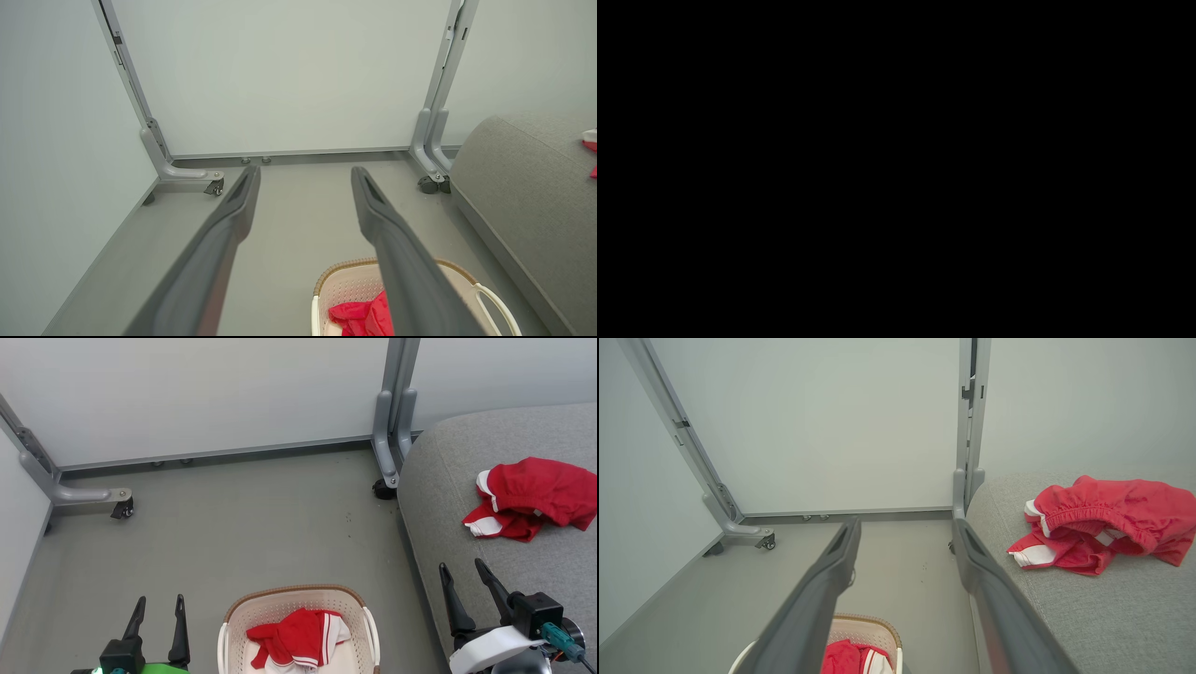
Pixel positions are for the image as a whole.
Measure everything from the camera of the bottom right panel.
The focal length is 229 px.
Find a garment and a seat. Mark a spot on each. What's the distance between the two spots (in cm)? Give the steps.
Garment: at (1102, 520), depth ~ 24.4 cm
Seat: at (1112, 613), depth ~ 22.9 cm
Gap across the image ~ 9.7 cm
Depth gap = 24.4 - 22.9 = 1.5 cm
Total distance = sqrt(gap across the image**2 + depth gap**2) = sqrt(9.7**2 + 1.5**2) = 9.8 cm
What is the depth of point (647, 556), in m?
0.656
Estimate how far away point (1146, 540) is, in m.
0.233
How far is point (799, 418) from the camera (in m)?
0.773
